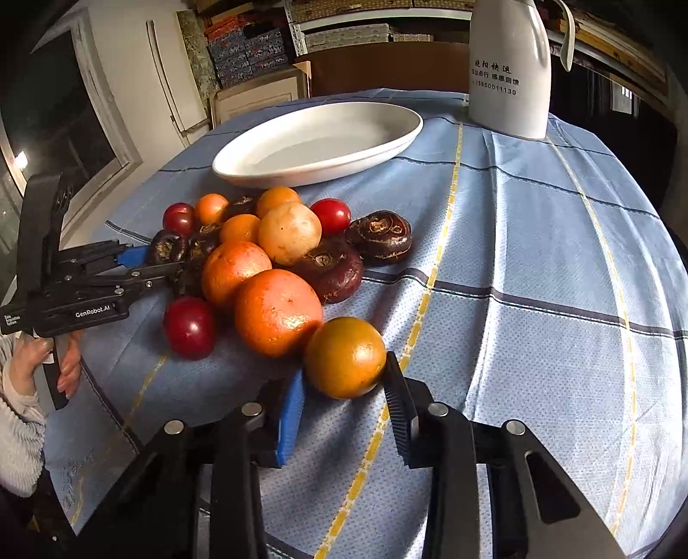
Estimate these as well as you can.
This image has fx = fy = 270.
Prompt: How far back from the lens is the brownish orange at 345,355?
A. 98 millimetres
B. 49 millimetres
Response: A. 98 millimetres

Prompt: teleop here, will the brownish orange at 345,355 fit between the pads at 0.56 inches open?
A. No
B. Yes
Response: A. No

